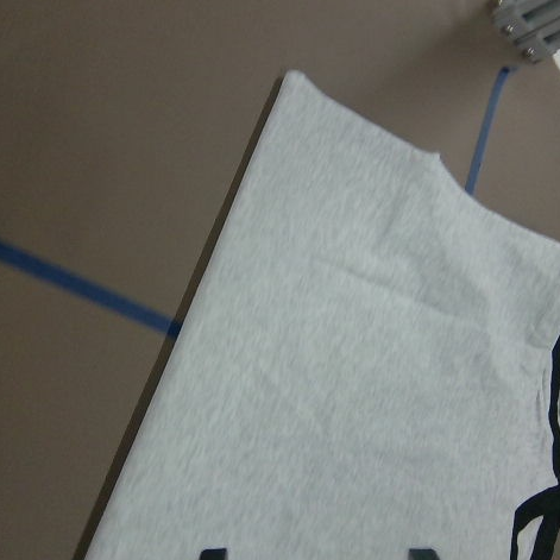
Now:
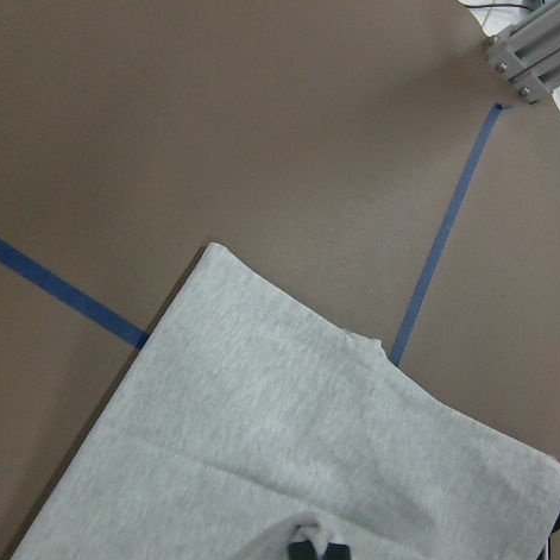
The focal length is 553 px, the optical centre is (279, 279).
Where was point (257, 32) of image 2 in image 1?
[282, 28]
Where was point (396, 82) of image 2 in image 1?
[413, 61]
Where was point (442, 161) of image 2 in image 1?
[460, 138]
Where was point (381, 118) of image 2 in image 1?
[403, 103]
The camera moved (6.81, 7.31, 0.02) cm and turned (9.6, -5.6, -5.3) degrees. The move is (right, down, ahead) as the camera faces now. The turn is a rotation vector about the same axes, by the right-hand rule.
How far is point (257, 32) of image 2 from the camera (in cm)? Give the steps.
Match in image 1: (282, 28)
Lens distortion: small
With the camera's turn undone = (282, 28) rotated by (-9.6, 5.6, 5.3) degrees = (352, 135)
Disparity in y = 135 - 32 = 103 px
Pixels from centre = 135 - 279 = -144 px
Depth = (focal length × move down - pixels from centre × move ahead) / disparity = (553 × 7.31 - (-144) × 0.02) / 103 = (4042.43 - (-2.88)) / 103 = 4045.31 / 103 = 39.3 cm
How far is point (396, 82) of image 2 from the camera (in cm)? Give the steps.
Match in image 1: (413, 61)
Lens distortion: small
With the camera's turn undone = (413, 61) rotated by (-9.6, 5.6, 5.3) degrees = (479, 173)
Disparity in y = 173 - 82 = 91 px
Pixels from centre = 173 - 279 = -106 px
Depth = (focal length × move down - pixels from centre × move ahead) / disparity = (553 × 7.31 - (-106) × 0.02) / 91 = (4042.43 - (-2.12)) / 91 = 4044.55 / 91 = 44.4 cm
